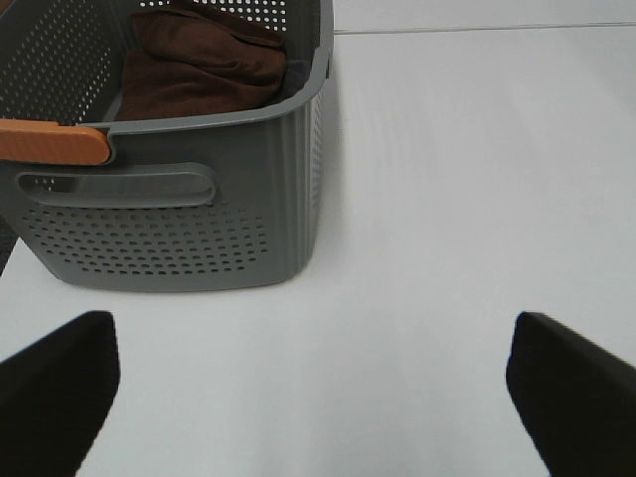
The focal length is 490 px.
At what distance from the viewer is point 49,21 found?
40.7cm

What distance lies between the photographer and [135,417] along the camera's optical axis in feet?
1.07

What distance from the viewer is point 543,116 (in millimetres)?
500

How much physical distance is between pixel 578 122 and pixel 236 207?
0.38m

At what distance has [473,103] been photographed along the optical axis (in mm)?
518

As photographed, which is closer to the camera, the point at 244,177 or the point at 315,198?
the point at 244,177

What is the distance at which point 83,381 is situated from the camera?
0.342ft

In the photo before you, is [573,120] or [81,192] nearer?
[81,192]

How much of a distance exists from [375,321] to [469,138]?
0.22m

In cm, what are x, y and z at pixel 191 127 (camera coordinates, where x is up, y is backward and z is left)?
(4.4, -24.5, 6.2)

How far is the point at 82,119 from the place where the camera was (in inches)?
18.21

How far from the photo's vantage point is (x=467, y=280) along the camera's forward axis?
38.2cm

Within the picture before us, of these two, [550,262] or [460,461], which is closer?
[460,461]

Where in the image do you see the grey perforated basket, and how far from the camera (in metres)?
(199, 199), 0.289 metres

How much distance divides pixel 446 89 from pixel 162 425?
0.42 meters

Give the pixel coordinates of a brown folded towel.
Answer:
(199, 65)

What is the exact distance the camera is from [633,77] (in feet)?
1.77

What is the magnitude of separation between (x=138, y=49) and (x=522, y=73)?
1.381ft

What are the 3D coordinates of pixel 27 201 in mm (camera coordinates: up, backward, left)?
(9, -295, 172)
